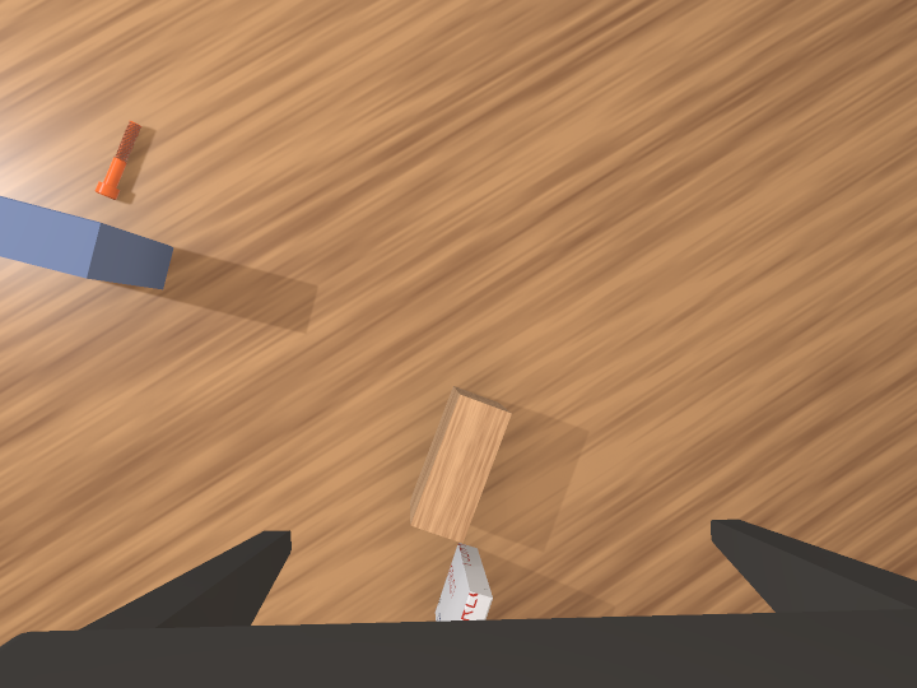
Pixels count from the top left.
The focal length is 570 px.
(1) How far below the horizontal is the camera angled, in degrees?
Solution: 85
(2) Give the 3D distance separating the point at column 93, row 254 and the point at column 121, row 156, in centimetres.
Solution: 8.3
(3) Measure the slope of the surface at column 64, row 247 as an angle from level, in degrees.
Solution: 0
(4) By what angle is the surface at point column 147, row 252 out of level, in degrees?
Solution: 90
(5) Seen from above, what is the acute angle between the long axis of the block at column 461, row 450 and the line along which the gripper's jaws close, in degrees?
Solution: 68
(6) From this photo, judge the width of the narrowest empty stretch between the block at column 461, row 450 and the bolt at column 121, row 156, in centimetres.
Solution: 18.7
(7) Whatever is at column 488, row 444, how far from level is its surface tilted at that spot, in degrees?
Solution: 0
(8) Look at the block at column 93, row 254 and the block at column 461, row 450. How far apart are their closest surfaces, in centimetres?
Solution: 15.1
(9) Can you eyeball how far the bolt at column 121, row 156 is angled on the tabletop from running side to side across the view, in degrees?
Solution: 67
